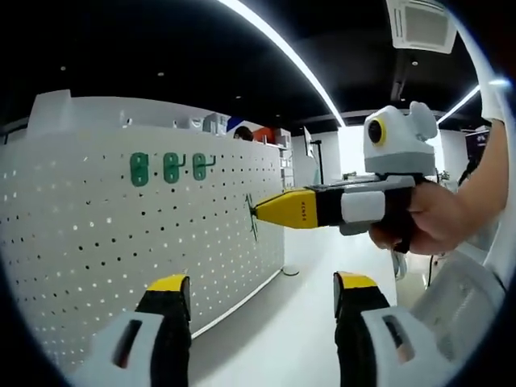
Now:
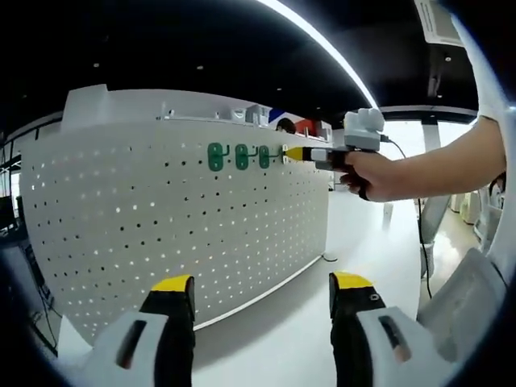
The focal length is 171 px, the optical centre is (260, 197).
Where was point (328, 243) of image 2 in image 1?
[286, 256]
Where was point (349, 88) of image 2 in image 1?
[310, 94]
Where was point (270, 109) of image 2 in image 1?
[228, 117]
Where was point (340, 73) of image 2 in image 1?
[301, 80]
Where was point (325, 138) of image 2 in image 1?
[284, 145]
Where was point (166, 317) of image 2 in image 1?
on the gripper
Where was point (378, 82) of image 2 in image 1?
[339, 88]
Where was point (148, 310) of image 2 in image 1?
on the gripper
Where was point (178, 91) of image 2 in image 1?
[138, 99]
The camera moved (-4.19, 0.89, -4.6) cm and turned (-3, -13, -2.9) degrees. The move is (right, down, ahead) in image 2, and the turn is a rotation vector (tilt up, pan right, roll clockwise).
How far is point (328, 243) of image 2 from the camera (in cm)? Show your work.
In image 1: (286, 256)
Lens distortion: too large to triangulate
Depth by eye ≈ 62.6 cm
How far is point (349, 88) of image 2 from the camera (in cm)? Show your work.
In image 1: (310, 94)
Lens distortion: too large to triangulate
Depth by eye ≈ 290.1 cm
